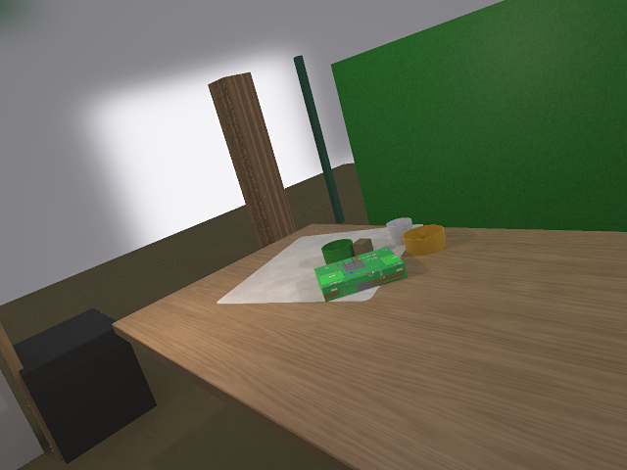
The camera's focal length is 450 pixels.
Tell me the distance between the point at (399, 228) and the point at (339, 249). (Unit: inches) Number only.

6

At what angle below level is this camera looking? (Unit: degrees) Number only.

16

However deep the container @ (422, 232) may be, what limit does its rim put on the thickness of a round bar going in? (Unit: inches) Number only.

3

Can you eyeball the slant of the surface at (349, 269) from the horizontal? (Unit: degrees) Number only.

0

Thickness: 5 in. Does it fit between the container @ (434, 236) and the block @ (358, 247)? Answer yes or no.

No.

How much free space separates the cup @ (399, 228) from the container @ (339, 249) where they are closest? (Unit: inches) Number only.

4

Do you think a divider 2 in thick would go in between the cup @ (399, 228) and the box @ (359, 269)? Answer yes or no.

Yes.

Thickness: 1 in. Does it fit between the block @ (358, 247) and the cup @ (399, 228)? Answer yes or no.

Yes.

